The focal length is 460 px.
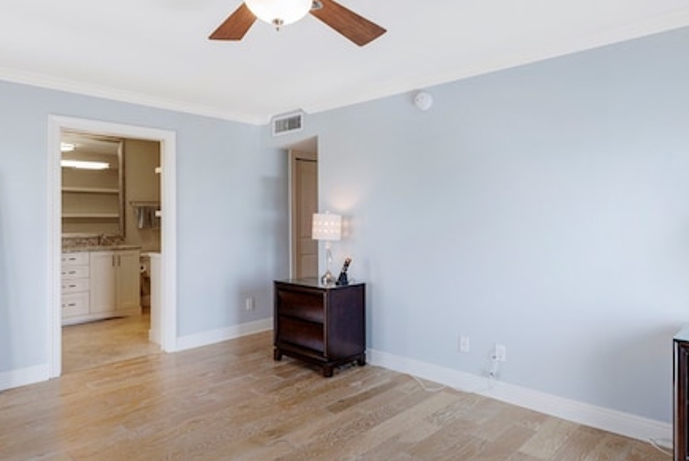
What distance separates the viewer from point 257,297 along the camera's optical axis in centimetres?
518

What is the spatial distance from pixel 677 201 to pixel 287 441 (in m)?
2.59

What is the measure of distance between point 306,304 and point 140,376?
1466 millimetres

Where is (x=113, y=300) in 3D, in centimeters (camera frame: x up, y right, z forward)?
(-89, -300, 593)

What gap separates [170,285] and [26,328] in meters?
1.18

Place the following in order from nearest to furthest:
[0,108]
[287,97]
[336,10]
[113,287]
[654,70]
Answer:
[336,10] → [654,70] → [0,108] → [287,97] → [113,287]

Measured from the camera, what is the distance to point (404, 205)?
3788 mm

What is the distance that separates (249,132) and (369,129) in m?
1.63

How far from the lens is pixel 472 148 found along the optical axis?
3366 mm

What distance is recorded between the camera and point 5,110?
3.43 m

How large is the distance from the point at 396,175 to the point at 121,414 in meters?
2.66

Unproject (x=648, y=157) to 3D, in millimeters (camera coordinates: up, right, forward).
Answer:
(428, 1763, 2638)

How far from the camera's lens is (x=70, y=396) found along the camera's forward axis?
3.34 meters

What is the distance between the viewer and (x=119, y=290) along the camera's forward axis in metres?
5.99

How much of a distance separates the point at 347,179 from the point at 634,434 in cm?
280

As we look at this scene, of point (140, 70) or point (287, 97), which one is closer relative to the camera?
point (140, 70)

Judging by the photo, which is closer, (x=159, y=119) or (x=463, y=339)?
(x=463, y=339)

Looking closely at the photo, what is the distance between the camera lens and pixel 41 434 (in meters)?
2.75

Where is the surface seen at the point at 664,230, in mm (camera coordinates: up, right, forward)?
(6, 1817, 2604)

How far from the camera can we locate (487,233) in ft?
10.9

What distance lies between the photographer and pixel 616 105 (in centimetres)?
273

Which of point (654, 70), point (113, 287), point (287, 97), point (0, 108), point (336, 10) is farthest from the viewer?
point (113, 287)

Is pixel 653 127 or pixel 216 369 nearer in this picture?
pixel 653 127
